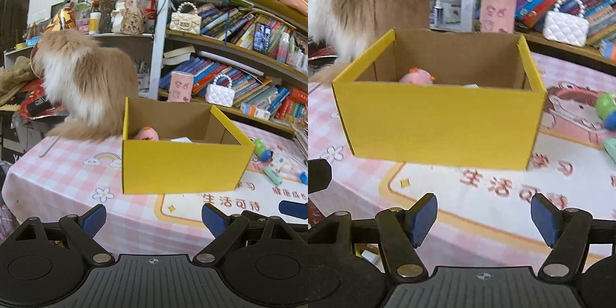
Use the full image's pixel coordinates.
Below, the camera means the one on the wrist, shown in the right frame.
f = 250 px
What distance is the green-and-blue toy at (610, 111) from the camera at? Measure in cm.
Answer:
38.1 centimetres
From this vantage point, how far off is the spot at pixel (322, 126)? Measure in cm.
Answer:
38.7 centimetres
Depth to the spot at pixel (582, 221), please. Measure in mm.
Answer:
81 millimetres
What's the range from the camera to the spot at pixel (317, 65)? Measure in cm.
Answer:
62.2 centimetres
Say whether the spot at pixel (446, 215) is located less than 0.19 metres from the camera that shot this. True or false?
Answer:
false
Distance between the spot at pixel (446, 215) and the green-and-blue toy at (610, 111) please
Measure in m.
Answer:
0.332 metres
